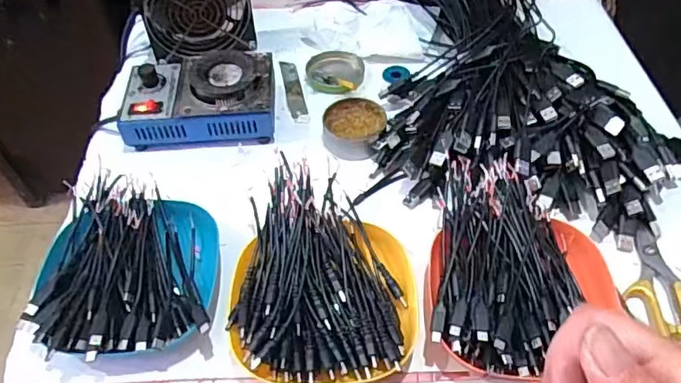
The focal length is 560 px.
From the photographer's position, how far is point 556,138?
1.615ft

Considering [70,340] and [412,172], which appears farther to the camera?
[412,172]

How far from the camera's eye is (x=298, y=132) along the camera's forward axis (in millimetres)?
582

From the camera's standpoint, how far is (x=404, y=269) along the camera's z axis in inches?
17.43

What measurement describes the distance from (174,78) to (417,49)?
0.889ft

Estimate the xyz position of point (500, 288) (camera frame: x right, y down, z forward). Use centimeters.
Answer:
(11.8, 7.1, 41.1)

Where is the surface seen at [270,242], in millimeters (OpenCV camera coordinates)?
(-55, 41, 442)

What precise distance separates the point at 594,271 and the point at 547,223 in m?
0.05

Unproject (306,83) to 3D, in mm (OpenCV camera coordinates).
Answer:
(-39, -122, 625)

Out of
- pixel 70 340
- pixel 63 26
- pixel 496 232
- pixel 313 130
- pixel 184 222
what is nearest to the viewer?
pixel 70 340

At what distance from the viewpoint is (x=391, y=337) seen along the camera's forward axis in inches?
15.64

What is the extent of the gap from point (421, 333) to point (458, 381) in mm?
43

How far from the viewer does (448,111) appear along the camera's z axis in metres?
0.53

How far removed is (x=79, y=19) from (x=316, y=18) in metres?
0.40

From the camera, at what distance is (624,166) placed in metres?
0.48

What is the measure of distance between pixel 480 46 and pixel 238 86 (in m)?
0.24

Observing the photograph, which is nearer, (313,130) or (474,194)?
(474,194)

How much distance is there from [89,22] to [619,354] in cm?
85.9

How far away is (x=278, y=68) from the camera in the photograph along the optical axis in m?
0.65

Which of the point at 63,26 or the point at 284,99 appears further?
the point at 63,26

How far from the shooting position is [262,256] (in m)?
0.44

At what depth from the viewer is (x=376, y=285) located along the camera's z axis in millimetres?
433

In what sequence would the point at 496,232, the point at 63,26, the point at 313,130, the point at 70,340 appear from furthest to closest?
the point at 63,26, the point at 313,130, the point at 496,232, the point at 70,340
